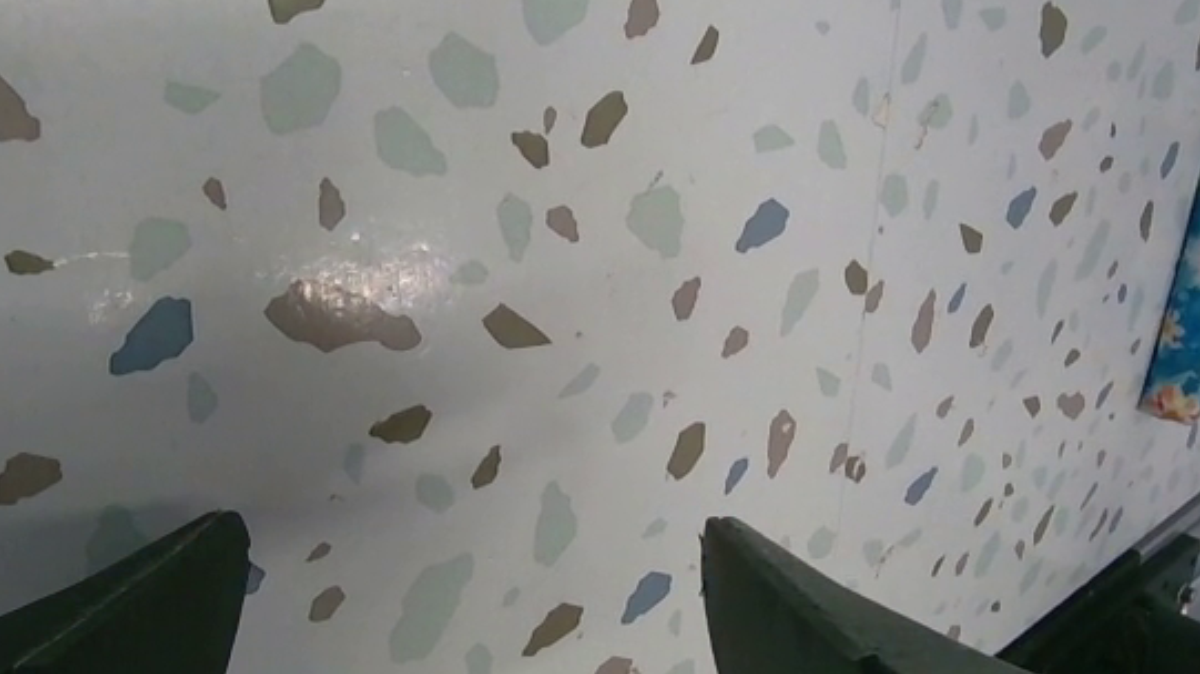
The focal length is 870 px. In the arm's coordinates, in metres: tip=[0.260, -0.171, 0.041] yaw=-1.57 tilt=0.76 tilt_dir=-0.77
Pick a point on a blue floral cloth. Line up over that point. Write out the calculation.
Blue floral cloth: pixel (1178, 386)
Spot straight below the gripper: (386, 466)
Offset right in the picture ≈ 0.410 m
Offset up in the picture ≈ -0.053 m (measured in the arm's xy plane; from this camera angle, the point appears above the landing spot)
Picture right, in the arm's axes = (cos(yaw), sin(yaw)) = (cos(-1.57), sin(-1.57)) = (0.001, -1.000)
Picture up, in the arm's axes = (-sin(yaw), cos(yaw)) = (1.000, 0.001)
Move = offset right · picture right + offset up · picture up = 0.410 · (0.001, -1.000) + (-0.053) · (1.000, 0.001) = (-0.053, -0.410) m
Goal = tip + move = (0.260, -0.171) + (-0.053, -0.410) = (0.207, -0.581) m
Length of the move = √((-0.053)² + (-0.410)²) = 0.413 m
Lined up already (within 0.02 m)? 0.413 ≥ 0.02, so no
